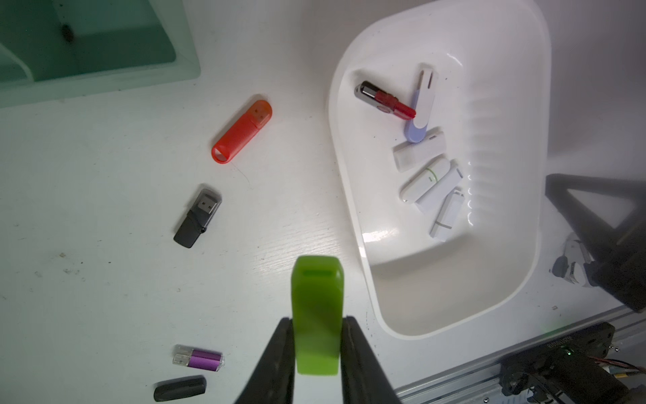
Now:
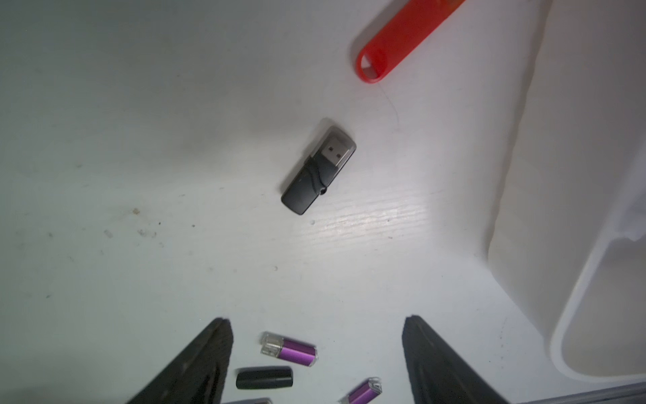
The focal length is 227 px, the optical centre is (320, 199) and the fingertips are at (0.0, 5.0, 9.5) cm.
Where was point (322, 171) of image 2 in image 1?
[199, 217]
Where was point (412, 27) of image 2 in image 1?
[240, 134]
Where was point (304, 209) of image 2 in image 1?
[192, 244]
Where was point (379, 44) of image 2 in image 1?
[223, 142]
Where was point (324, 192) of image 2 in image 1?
[204, 231]
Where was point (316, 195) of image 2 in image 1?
[198, 233]
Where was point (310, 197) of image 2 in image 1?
[194, 235]
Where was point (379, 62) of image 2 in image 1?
[224, 152]
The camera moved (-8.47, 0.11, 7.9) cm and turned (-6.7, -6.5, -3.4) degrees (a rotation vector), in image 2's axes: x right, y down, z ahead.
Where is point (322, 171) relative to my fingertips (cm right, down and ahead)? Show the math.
In image 1: (199, 217)
Lens distortion: small
With the camera's turn undone = (199, 217) rotated by (6.7, 6.5, 3.4) degrees = (230, 184)
Disparity in x = 230 − 322 = -92 px
Pixels from centre = 230 − 320 = -90 px
Depth = (focal length × move right − pixels from centre × move ahead) ÷ disparity = (227 × (-8.47) − (-90) × 7.9) ÷ (-92) = (-1922.69 − (-711)) ÷ (-92) = -1211.69 ÷ (-92) = 13.2 cm
Right of the camera = (x − centre x) × depth ÷ focal length = (322 − 320) × 13.2 ÷ 227 = 0.1 cm
Down from the camera = (y − centre y) × depth ÷ focal length = (171 − 199) × 13.2 ÷ 227 = -1.6 cm
Offset = (right, down, depth) − fingertips = (0.1, -1.6, 13.2) − (0.0, 5.0, 9.5) = (0.1, -6.6, 3.7) cm
If I closed now, would that point be between the fingertips? no
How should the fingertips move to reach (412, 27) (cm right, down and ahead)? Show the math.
In image 1: (240, 134)
Lens distortion: small
With the camera's turn undone = (240, 134) rotated by (6.7, 6.5, 3.4) degrees = (270, 103)
Disparity in x = 270 − 412 = -142 px
Pixels from centre = 270 − 320 = -50 px
Depth = (focal length × move right − pixels from centre × move ahead) ÷ disparity = (227 × (-8.47) − (-50) × 7.9) ÷ (-142) = (-1922.69 − (-395)) ÷ (-142) = -1527.69 ÷ (-142) = 10.8 cm
Right of the camera ≈ 4.4 cm
Down from the camera ≈ -7.7 cm
Offset = (right, down, depth) − fingertips = (4.4, -7.7, 10.8) − (0.0, 5.0, 9.5) = (4.4, -12.7, 1.3) cm
If I closed now, would that point be between the fingertips? no
